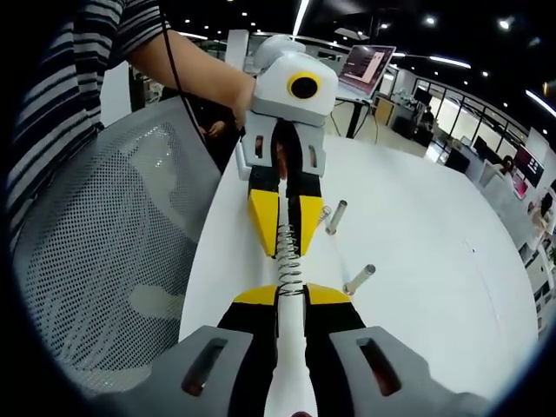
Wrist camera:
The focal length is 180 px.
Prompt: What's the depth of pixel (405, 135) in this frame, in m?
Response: 3.838

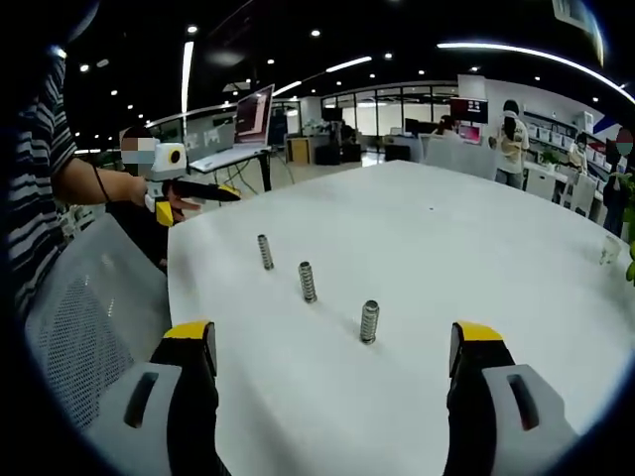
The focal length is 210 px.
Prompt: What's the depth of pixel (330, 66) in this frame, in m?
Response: 4.314

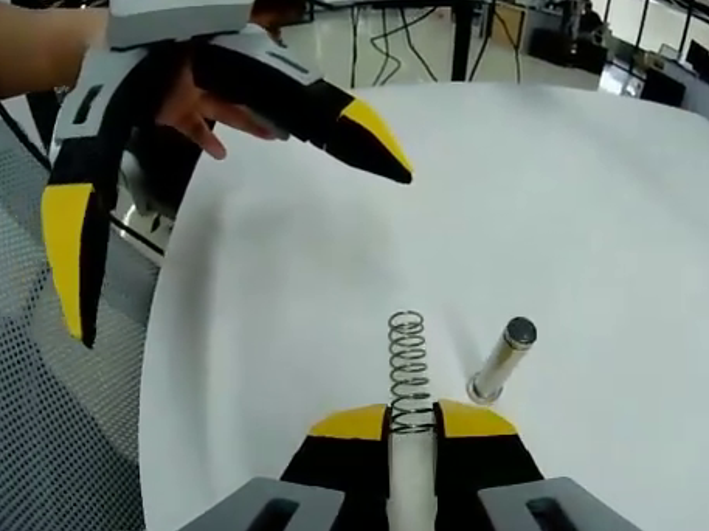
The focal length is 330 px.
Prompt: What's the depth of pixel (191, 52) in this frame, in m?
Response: 0.134

